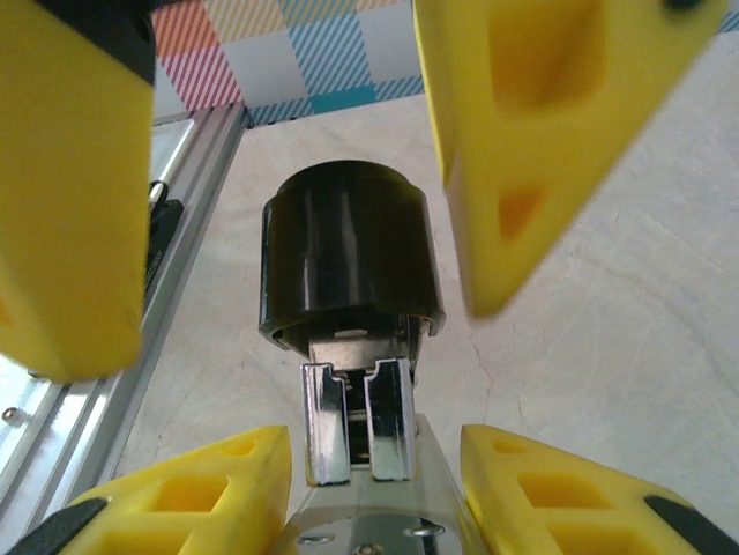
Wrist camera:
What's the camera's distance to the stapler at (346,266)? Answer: That's 5.6 centimeters.
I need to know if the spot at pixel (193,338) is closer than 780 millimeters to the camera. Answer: yes
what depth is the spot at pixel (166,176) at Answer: Looks like 51.6 centimeters.
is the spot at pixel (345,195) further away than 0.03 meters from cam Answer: yes
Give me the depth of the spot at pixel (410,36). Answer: It's roughly 54.2 centimeters from the lens.
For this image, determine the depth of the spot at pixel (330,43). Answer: Looks like 55.2 centimeters.
